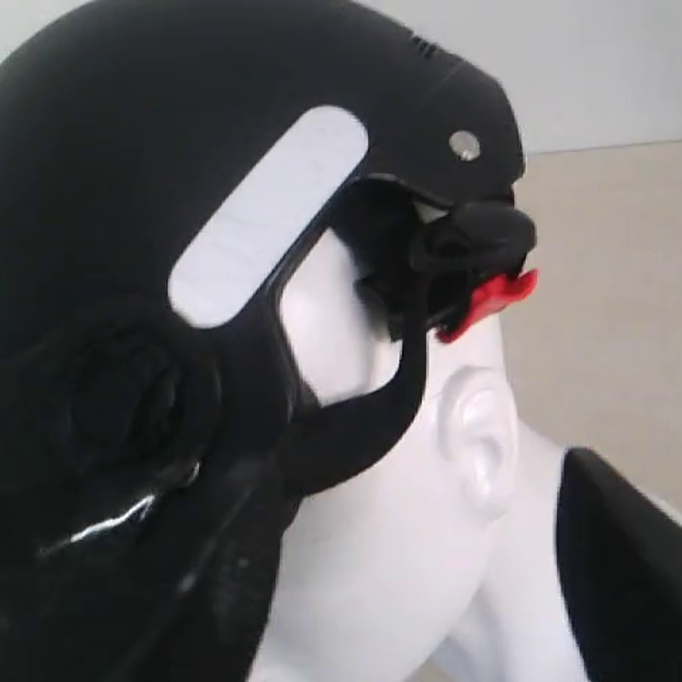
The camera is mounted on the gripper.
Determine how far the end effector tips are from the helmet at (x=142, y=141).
0.121 m
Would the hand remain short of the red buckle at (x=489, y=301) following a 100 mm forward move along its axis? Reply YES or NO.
NO
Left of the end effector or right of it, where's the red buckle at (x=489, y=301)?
right
